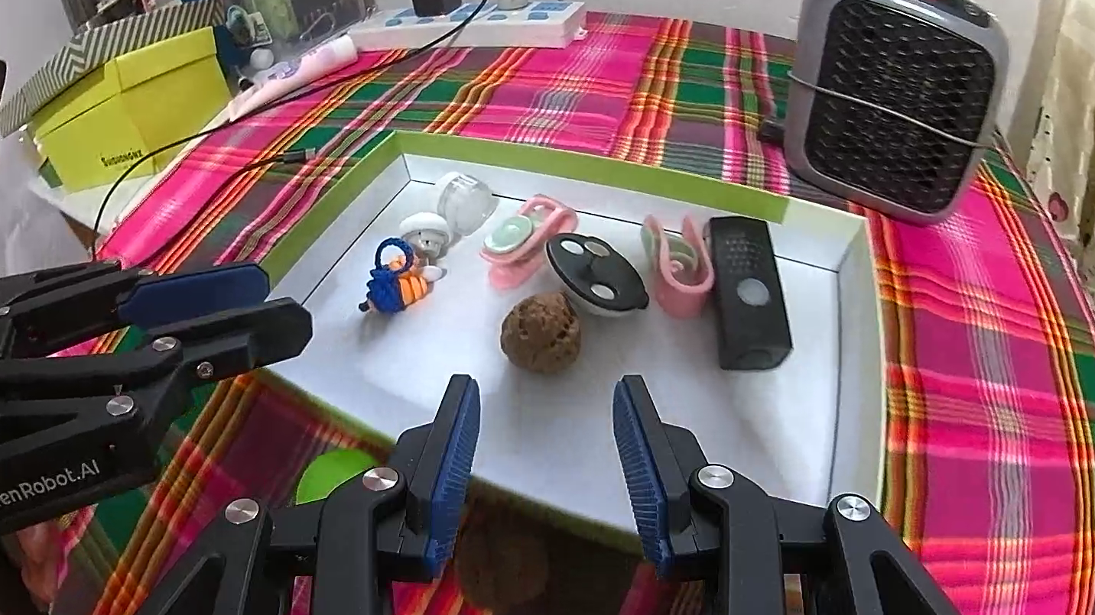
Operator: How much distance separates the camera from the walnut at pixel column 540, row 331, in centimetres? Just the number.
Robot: 15.8
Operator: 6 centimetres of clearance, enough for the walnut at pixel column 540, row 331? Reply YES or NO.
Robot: YES
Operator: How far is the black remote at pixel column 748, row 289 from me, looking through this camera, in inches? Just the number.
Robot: 6.4
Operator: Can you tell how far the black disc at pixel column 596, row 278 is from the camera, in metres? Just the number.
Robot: 0.178
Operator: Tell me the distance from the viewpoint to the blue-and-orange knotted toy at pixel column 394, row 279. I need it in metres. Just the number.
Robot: 0.191
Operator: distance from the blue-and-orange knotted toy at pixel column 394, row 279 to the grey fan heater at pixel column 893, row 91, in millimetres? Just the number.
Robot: 247
